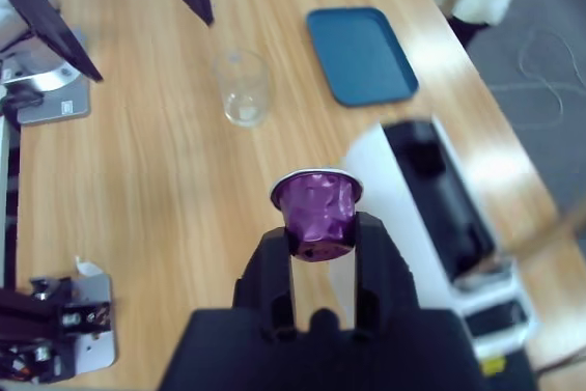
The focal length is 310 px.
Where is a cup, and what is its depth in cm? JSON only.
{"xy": [241, 70], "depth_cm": 53.6}
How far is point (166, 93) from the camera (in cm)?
49.8
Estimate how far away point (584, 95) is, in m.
1.817
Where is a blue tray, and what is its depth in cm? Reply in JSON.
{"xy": [365, 64], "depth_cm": 57.9}
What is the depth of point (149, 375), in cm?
36.0
